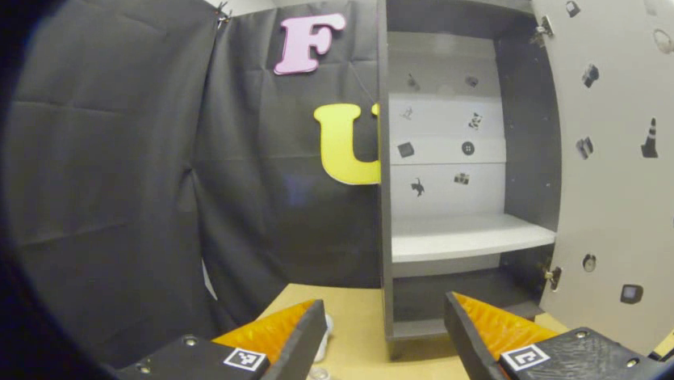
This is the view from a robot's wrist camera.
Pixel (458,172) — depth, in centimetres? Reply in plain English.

The estimated depth of pixel (458,172) from the camera is 66.3 cm.

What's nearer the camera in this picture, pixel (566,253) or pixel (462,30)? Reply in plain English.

Between pixel (566,253) and pixel (462,30), the one that comes first in depth is pixel (566,253).

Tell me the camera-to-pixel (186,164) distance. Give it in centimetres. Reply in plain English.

Pixel (186,164) sits 90.3 cm from the camera.

